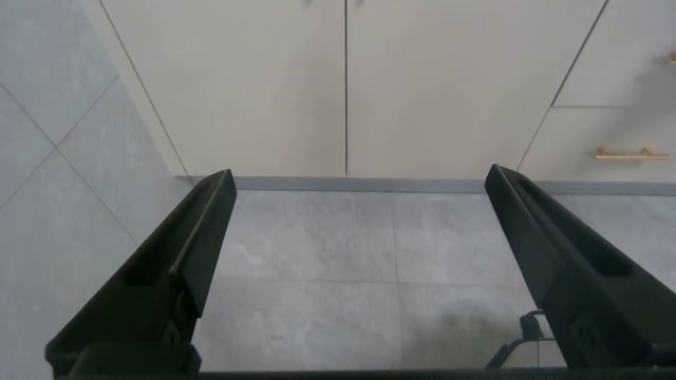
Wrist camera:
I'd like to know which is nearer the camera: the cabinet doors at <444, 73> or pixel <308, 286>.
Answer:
The cabinet doors at <444, 73> is closer.
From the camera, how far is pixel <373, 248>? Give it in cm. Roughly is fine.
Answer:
That's 90 centimetres.
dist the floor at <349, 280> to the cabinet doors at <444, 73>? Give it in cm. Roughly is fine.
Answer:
It comes to 51 centimetres.
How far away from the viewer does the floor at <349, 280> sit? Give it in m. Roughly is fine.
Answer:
Estimated at 0.84 metres.
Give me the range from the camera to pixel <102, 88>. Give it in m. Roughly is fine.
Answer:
About 0.63 metres from the camera.
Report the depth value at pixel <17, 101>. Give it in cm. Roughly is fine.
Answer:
It's 47 centimetres away.
